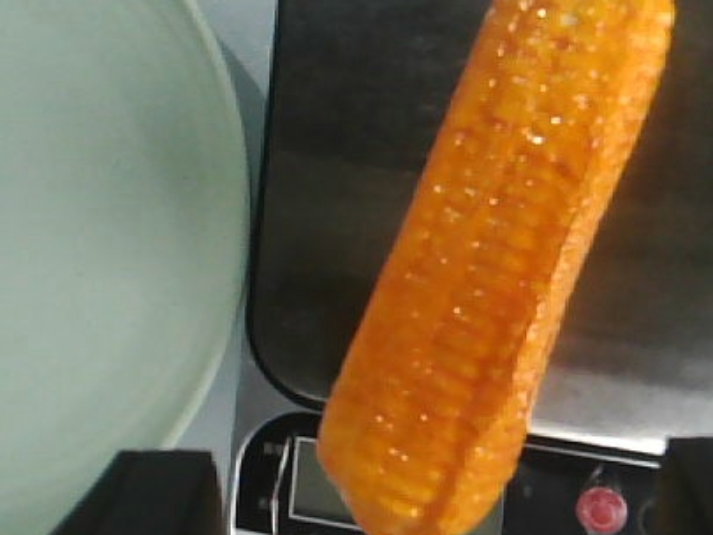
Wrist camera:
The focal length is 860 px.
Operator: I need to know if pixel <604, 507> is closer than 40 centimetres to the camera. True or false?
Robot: True.
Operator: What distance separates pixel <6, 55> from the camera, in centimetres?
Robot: It's roughly 25.9 centimetres from the lens.
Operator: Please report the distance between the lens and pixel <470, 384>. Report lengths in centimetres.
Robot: 16.1 centimetres.
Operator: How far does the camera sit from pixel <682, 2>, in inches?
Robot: About 7.4 inches.
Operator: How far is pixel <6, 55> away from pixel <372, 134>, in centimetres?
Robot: Around 12.1 centimetres, point to point.
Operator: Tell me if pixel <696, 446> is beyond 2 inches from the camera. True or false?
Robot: True.
